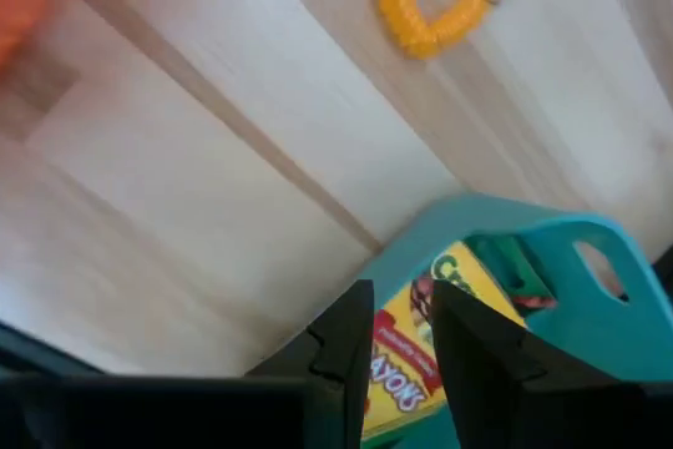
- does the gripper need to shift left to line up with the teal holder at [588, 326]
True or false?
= false
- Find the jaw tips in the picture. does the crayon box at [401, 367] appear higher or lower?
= lower
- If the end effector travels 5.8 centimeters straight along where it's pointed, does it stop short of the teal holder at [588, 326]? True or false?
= false
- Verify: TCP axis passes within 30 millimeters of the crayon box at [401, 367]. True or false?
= false
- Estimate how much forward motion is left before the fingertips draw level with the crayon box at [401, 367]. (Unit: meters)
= 0.038
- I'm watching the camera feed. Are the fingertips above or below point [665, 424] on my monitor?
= above
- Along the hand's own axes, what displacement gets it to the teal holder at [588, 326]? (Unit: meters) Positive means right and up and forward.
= (0.076, -0.036, 0.038)
